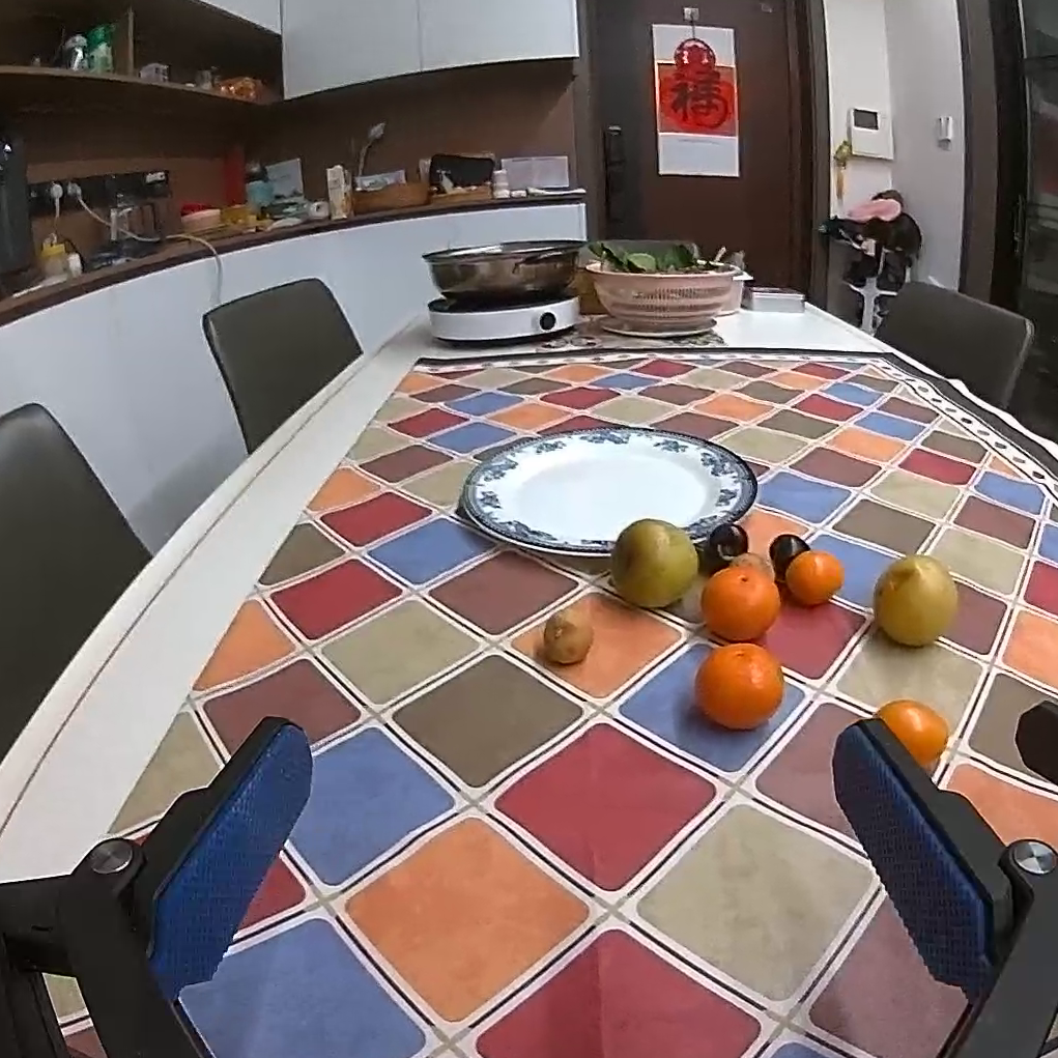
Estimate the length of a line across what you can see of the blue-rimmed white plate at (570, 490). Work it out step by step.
Actual span ≈ 22.3 cm
Edges: (461, 510), (751, 469)
Span in the image = √((751 − 461)² + (510 − 469)²) = 293 px
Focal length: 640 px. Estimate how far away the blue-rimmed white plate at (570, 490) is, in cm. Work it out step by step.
Distance from the camera = focal length × actual span ÷ span in the image = 640 × 22.3 ÷ 293 = 48.7 cm
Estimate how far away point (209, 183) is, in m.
1.699
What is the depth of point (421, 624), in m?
0.356
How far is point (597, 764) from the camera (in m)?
0.264
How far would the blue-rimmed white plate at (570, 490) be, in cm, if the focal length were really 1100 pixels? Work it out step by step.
Distance from the camera = focal length × actual span ÷ span in the image = 1100 × 22.3 ÷ 293 = 83.7 cm
